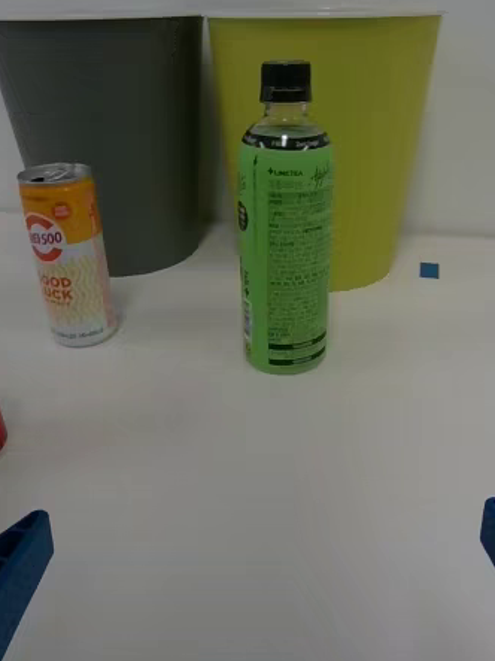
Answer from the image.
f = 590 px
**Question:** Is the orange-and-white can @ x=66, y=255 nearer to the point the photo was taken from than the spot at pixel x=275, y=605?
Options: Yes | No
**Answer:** No

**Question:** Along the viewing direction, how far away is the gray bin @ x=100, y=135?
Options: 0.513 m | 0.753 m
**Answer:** 0.513 m

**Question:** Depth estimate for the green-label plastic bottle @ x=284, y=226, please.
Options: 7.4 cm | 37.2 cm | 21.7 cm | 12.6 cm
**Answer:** 37.2 cm

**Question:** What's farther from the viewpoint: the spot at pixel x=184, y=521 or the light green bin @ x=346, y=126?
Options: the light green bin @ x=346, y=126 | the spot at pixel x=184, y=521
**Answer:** the light green bin @ x=346, y=126

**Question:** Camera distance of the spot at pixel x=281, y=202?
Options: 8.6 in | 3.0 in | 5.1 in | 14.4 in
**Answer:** 14.4 in

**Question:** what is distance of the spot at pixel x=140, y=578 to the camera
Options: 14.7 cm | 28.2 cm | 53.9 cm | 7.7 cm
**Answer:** 28.2 cm

